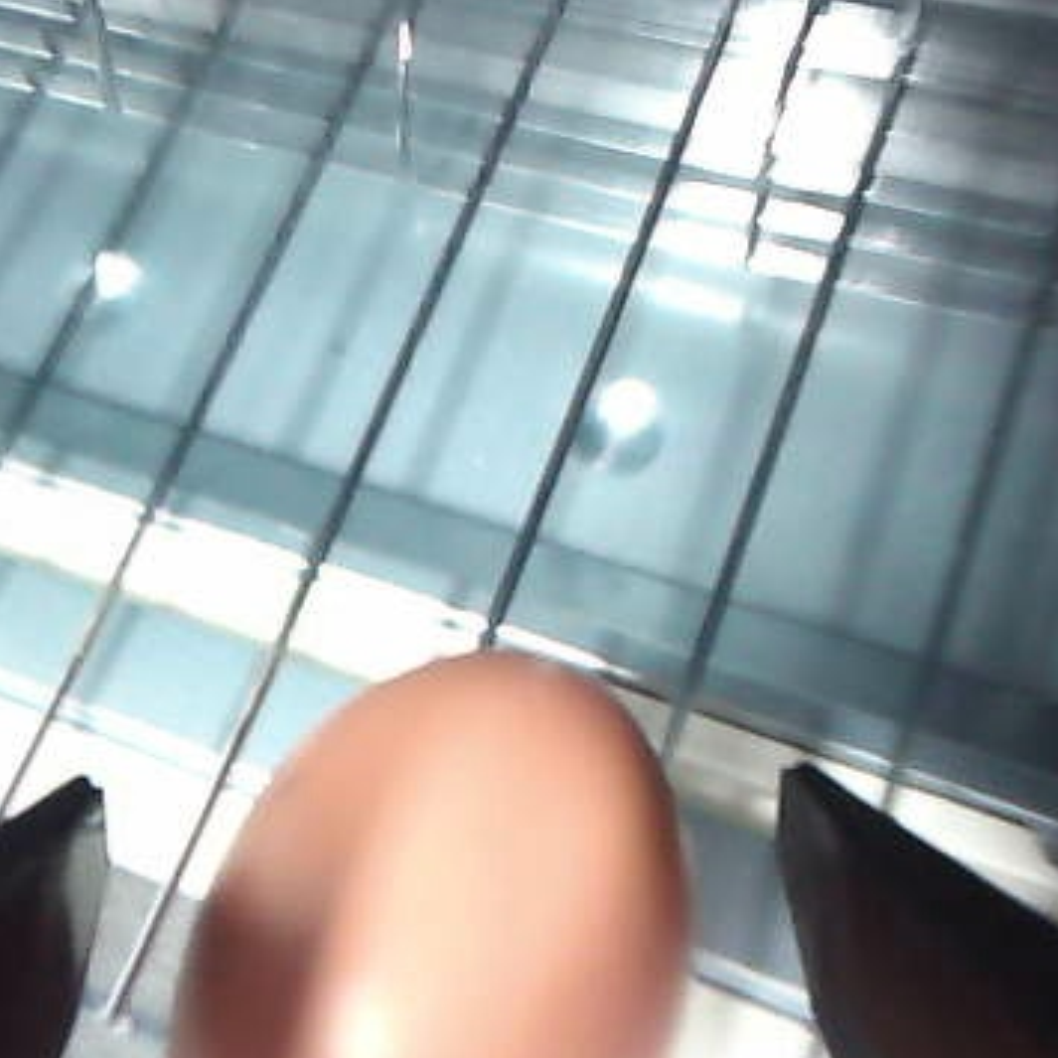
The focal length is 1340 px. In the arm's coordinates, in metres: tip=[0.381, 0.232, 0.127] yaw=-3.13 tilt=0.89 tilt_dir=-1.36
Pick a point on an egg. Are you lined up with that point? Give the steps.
Egg: pixel (445, 946)
Where the gripper would land, going straight down: (451, 813)
Offset right in the image ≈ 0.002 m
Offset up in the image ≈ -0.014 m
Image right, in the arm's axes = (cos(yaw), sin(yaw)) = (cos(-3.13), sin(-3.13)) = (-1.000, -0.012)
Image up, in the arm's axes = (-sin(yaw), cos(yaw)) = (0.012, -1.000)
Move = offset right * image right + offset up * image up = 0.002 * (-1.000, -0.012) + (-0.014) * (0.012, -1.000) = (-0.002, 0.014) m
Goal = tip + move = (0.381, 0.232) + (-0.002, 0.014) = (0.379, 0.246) m
Distance to move = sqrt((-0.002)^2 + 0.014^2) = 0.014 m
Lined up (within 0.02 m)? 0.014 < 0.02, so yes
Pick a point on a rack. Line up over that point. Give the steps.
Rack: pixel (362, 377)
Where the gripper would land, going straight down: (451, 813)
Offset right in the image ≈ -0.033 m
Offset up in the image ≈ 0.097 m
Image right, in the arm's axes = (cos(yaw), sin(yaw)) = (cos(-3.13), sin(-3.13)) = (-1.000, -0.012)
Image up, in the arm's axes = (-sin(yaw), cos(yaw)) = (0.012, -1.000)
Move = offset right * image right + offset up * image up = -0.033 * (-1.000, -0.012) + 0.097 * (0.012, -1.000) = (0.034, -0.097) m
Goal = tip + move = (0.381, 0.232) + (0.034, -0.097) = (0.415, 0.135) m
Distance to move = sqrt(0.034^2 + (-0.097)^2) = 0.103 m
Lined up before the move (within 0.02 m)? 0.103 >= 0.02, so no
